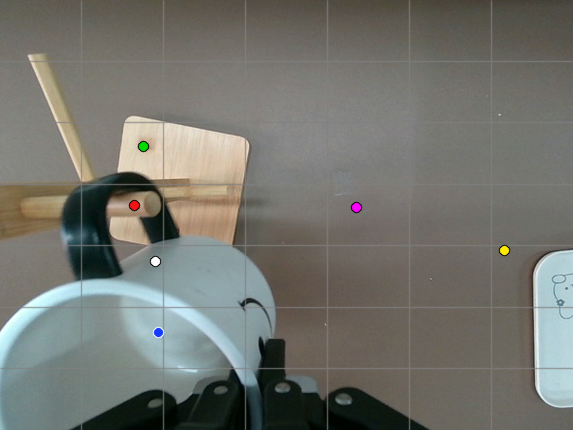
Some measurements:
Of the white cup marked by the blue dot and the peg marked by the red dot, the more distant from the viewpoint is the white cup.
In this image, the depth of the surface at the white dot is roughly 13.7 cm.
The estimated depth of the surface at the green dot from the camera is 46.4 cm.
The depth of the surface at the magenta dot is 47.9 cm.
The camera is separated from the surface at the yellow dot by 48.3 cm.
